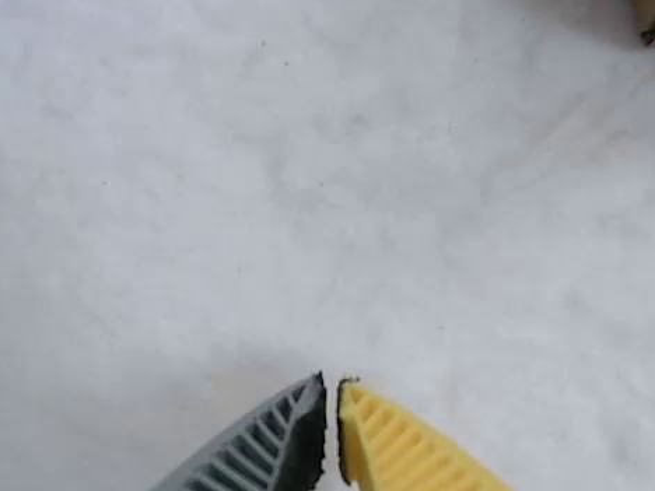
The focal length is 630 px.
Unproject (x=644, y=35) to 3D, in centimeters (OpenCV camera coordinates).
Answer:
(7.3, -4.8, 14.5)

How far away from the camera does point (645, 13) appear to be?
0.142 m

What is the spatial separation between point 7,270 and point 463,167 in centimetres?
10.7

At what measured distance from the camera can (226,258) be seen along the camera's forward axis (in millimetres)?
145

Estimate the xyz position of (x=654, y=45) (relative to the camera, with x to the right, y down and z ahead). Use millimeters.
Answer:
(76, -47, 145)

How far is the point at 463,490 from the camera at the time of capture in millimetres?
94

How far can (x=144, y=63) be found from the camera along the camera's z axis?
15.7 cm

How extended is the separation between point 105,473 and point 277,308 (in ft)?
0.167

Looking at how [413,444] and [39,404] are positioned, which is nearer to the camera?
[413,444]

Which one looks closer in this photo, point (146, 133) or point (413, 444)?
point (413, 444)

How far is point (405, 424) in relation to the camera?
0.366ft

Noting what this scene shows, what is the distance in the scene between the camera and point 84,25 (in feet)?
0.527

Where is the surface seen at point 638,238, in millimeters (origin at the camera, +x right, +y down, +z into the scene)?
(70, -2, 139)

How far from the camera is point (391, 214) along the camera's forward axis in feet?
0.474

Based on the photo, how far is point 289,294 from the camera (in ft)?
0.467

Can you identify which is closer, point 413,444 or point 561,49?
point 413,444

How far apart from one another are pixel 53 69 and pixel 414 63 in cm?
8.6

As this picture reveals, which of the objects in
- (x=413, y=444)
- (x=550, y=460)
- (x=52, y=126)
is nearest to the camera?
(x=413, y=444)

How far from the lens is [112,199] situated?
0.150m

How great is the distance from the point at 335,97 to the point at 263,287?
4.8 centimetres

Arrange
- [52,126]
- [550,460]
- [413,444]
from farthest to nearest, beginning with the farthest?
[52,126] → [550,460] → [413,444]

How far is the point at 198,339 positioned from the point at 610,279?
93 mm

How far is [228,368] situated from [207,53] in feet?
0.246
